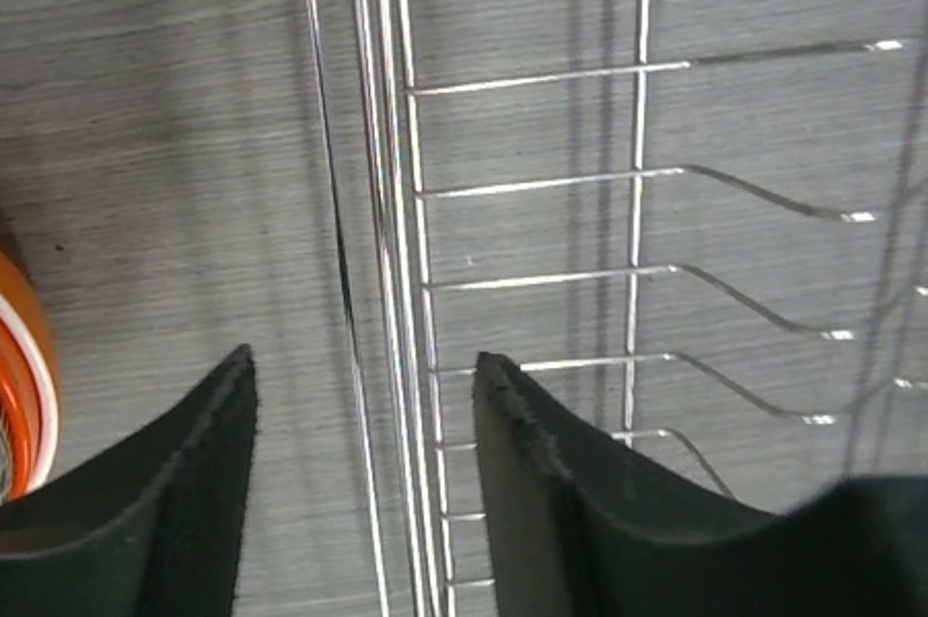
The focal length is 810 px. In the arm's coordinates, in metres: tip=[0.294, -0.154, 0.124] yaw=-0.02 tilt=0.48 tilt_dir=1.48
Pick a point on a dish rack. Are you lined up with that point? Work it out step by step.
Dish rack: pixel (680, 64)
Spot straight below the gripper: (362, 184)
Offset right in the picture ≈ 0.094 m
Offset up in the picture ≈ 0.037 m
Picture right, in the arm's axes = (cos(yaw), sin(yaw)) = (cos(-0.02), sin(-0.02)) = (1.000, -0.020)
Picture up, in the arm's axes = (-sin(yaw), cos(yaw)) = (0.020, 1.000)
Move = offset right · picture right + offset up · picture up = 0.094 · (1.000, -0.020) + 0.037 · (0.020, 1.000) = (0.095, 0.035) m
Target = tip + move = (0.294, -0.154) + (0.095, 0.035) = (0.389, -0.119) m
Length of the move = √(0.095² + 0.035²) = 0.101 m
Lined up (within 0.02 m)? 0.101 ≥ 0.02, so no
